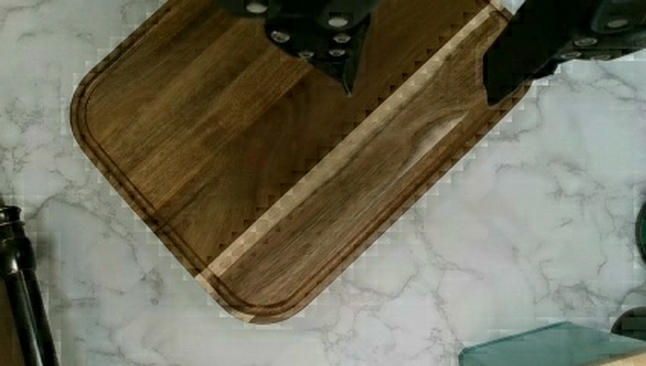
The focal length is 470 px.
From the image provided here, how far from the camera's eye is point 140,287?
44.8 centimetres

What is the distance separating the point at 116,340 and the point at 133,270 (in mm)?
66

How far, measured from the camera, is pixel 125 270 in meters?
0.45

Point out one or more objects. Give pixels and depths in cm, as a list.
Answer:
- board [252, 166]: 44.7 cm

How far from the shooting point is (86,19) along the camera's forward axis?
1.599 feet

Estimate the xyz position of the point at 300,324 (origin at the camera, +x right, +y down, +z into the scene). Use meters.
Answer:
(-0.027, 0.136, 0.438)

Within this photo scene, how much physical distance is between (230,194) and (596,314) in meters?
0.35

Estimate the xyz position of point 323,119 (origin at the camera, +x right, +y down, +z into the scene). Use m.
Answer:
(-0.006, -0.056, 0.448)

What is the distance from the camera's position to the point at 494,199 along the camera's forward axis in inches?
17.65

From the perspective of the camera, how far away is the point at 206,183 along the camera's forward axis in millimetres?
447

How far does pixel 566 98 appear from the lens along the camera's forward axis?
0.46 metres

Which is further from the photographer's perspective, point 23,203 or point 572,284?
point 23,203

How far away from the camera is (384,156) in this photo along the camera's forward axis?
443 millimetres

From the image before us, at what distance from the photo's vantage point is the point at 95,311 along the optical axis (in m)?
0.45

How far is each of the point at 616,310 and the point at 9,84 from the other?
63.1cm

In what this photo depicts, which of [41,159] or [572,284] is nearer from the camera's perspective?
[572,284]

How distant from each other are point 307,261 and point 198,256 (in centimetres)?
10.0
